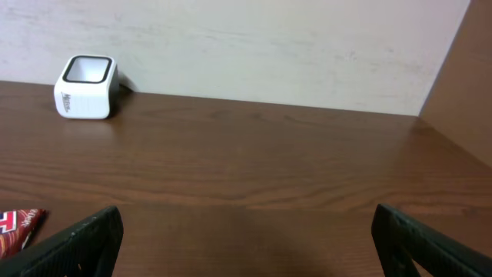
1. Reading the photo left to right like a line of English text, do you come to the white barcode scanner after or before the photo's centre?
before
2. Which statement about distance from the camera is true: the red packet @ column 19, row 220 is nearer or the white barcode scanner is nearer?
the red packet is nearer
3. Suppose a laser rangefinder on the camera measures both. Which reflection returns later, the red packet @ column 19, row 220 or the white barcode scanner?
the white barcode scanner
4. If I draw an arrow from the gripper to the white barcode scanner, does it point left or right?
left
